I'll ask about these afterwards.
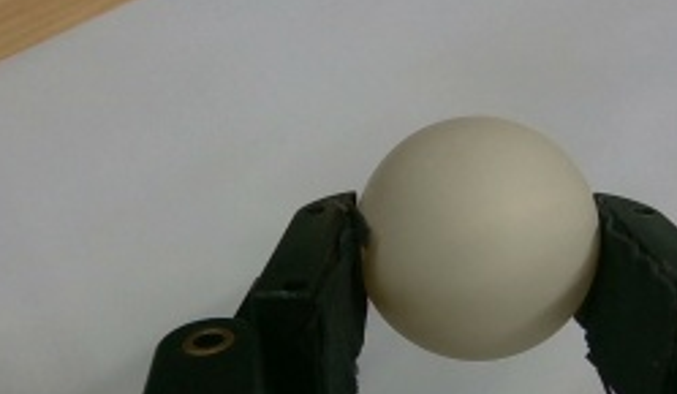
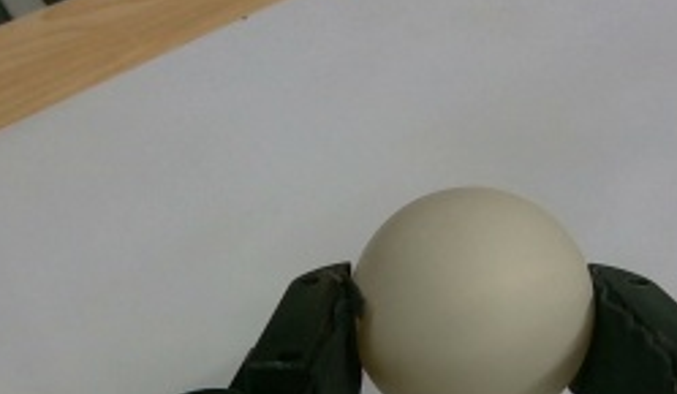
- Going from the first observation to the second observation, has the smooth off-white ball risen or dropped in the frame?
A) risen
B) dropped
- B
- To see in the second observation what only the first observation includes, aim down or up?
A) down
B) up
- A
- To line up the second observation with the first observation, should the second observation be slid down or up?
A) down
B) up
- B
